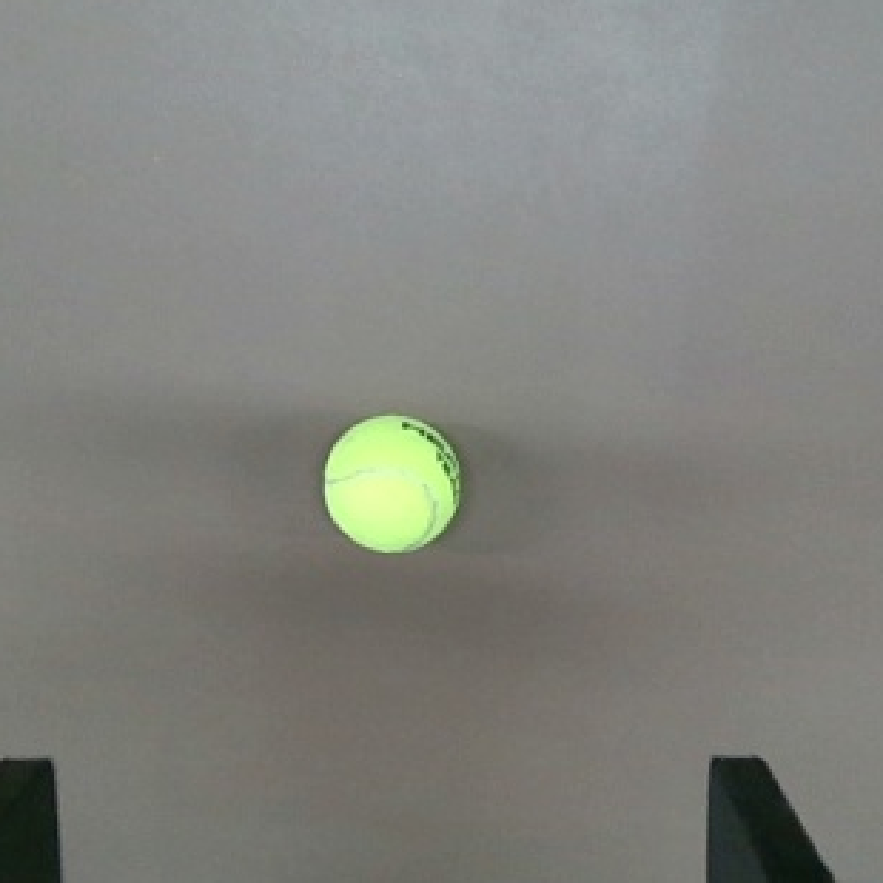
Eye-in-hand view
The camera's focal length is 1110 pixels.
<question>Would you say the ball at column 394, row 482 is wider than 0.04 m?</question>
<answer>yes</answer>
